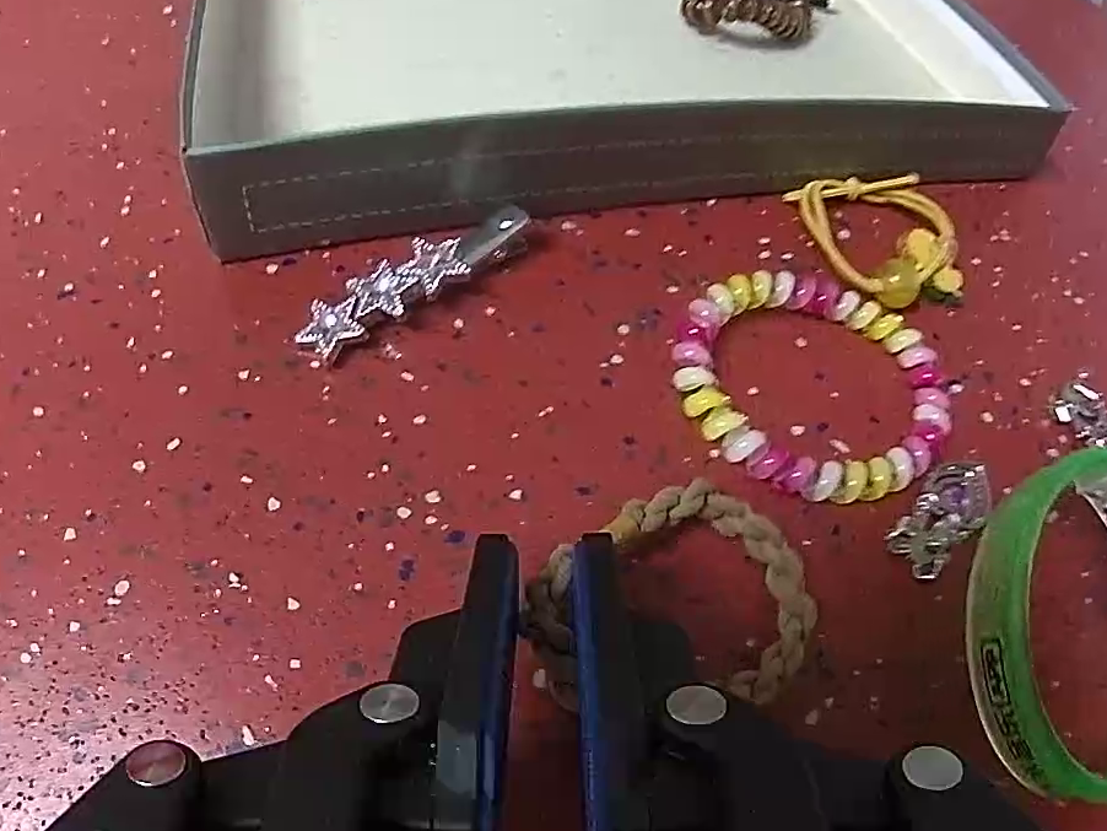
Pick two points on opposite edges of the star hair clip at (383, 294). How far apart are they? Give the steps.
Physical size ≈ 6.6 cm
Endpoints: (296, 345), (526, 213)
Apparent size = √((526 - 296)² + (345 - 213)²) = 265 px
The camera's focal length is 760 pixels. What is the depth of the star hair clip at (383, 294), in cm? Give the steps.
Distance from the camera = focal length · physical size / apparent size = 760 · 6.6 / 265 = 18.9 cm
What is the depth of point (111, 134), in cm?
21.0
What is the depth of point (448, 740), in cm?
7.4
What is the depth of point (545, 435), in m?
0.163
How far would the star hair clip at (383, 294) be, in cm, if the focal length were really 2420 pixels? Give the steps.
Distance from the camera = focal length · physical size / apparent size = 2420 · 6.6 / 265 = 60.3 cm
